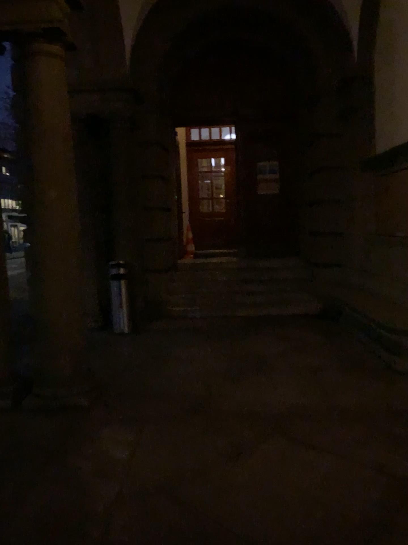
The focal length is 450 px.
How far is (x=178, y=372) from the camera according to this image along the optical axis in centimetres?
455

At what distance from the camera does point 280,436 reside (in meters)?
3.13

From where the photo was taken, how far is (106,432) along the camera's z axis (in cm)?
330

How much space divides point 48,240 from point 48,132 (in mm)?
876

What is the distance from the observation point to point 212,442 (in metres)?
3.09

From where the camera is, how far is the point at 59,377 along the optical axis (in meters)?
3.90

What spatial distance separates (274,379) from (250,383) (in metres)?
0.24

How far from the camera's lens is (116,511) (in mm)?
2389

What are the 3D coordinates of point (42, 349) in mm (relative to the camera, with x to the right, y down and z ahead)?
(-1378, 707, 3896)

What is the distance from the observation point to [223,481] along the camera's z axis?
262cm

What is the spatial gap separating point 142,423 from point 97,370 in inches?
55.7

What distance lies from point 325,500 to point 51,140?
320cm

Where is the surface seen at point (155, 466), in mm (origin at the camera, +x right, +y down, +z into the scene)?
(-298, 1236, 2816)

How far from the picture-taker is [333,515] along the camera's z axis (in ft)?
7.48

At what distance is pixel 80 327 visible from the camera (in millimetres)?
4031

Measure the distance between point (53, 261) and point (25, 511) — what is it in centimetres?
192

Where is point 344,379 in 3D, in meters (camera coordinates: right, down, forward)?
(1.29, 1.02, 4.14)
